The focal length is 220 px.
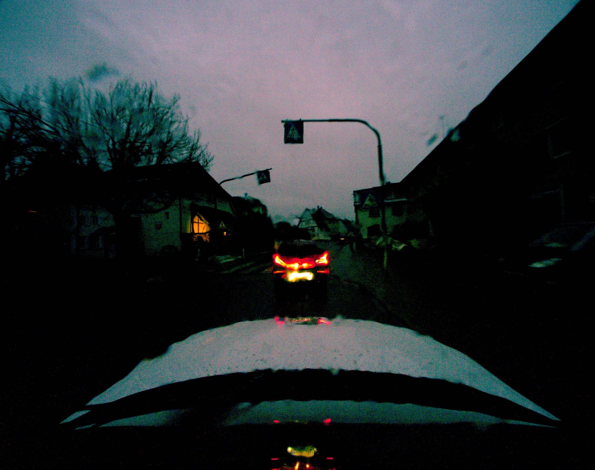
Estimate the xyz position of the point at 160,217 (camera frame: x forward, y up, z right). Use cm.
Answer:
(2125, 148, -1351)

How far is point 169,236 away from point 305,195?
758 inches

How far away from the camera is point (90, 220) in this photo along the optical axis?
2260 cm

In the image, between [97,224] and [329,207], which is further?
[97,224]

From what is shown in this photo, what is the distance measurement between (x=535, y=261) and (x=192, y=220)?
23866mm

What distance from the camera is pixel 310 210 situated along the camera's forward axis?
75934 mm

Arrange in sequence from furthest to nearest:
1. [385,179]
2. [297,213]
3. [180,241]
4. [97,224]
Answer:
1. [97,224]
2. [180,241]
3. [385,179]
4. [297,213]

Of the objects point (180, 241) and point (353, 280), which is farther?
point (180, 241)

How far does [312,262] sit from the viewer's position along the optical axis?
6.38 meters

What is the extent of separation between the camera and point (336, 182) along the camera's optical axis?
912 cm

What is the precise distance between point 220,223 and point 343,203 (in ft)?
38.4

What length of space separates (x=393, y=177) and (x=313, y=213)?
68038mm

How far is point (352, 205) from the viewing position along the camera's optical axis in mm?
9118

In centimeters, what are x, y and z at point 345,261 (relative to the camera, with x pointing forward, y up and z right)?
(1303, -158, 256)

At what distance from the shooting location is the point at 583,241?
4.01 m

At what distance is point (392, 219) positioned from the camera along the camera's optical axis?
32.1 metres

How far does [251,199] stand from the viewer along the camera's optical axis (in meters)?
55.6

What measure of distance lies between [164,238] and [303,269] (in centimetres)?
1970

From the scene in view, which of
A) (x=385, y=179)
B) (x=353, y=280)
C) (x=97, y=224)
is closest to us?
(x=353, y=280)

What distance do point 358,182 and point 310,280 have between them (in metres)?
4.77

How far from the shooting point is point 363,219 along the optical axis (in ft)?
110

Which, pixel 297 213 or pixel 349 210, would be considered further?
pixel 349 210

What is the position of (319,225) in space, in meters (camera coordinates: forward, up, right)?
(72.24, 2.52, 5.91)
